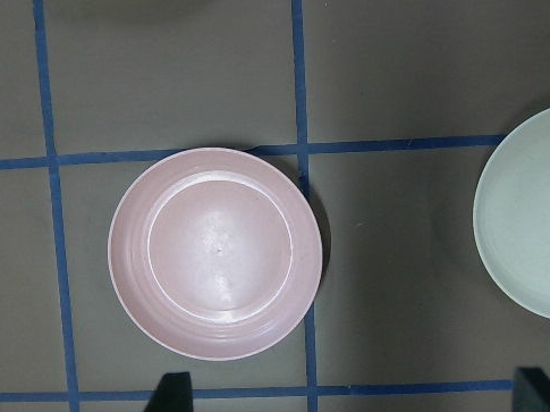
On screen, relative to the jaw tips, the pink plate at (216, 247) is higher.
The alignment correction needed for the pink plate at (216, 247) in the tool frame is 105 mm to the left and 36 mm down.
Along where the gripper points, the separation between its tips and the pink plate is 350 mm.
